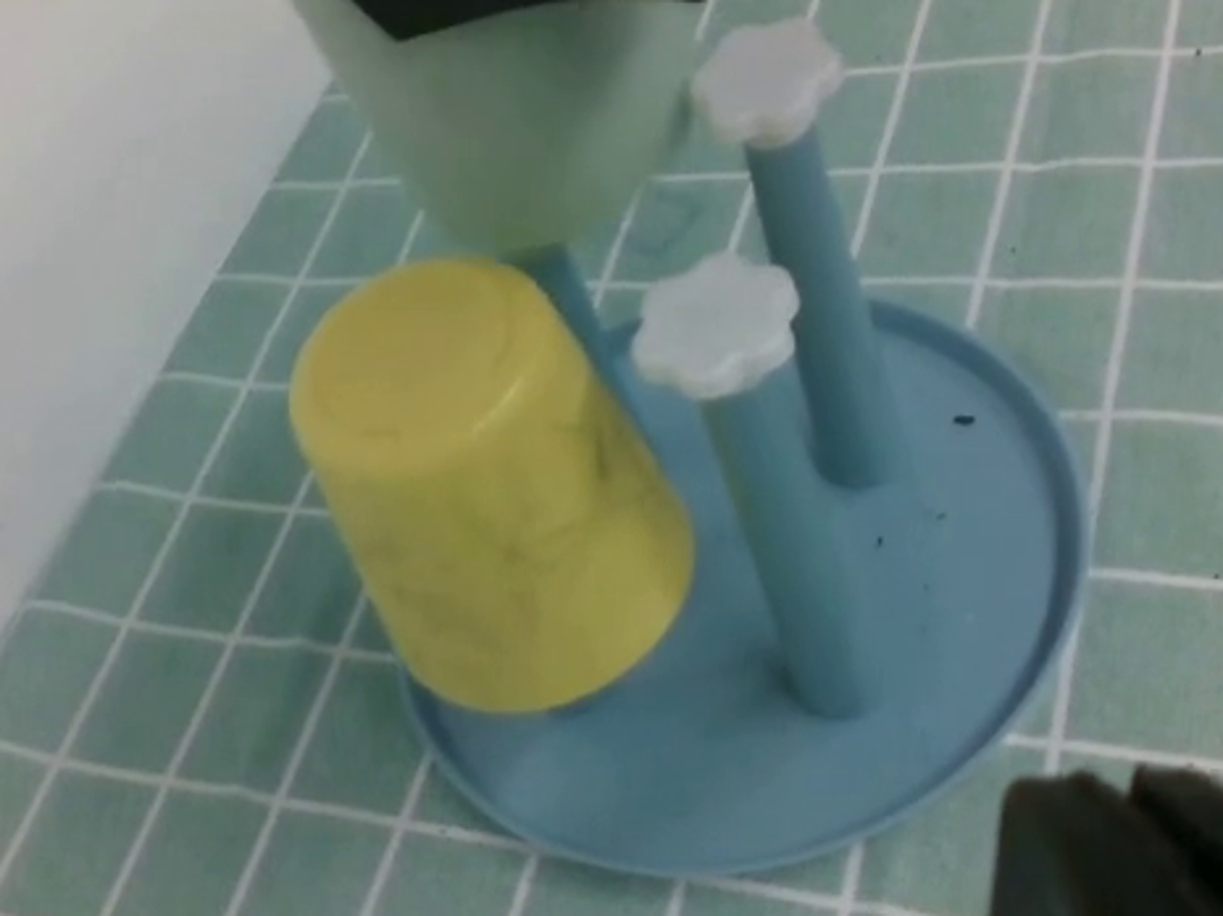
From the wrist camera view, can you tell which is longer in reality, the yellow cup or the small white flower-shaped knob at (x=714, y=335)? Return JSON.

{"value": "yellow cup"}

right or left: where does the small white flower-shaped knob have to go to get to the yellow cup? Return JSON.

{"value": "left"}

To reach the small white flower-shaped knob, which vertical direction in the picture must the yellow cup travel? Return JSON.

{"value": "up"}

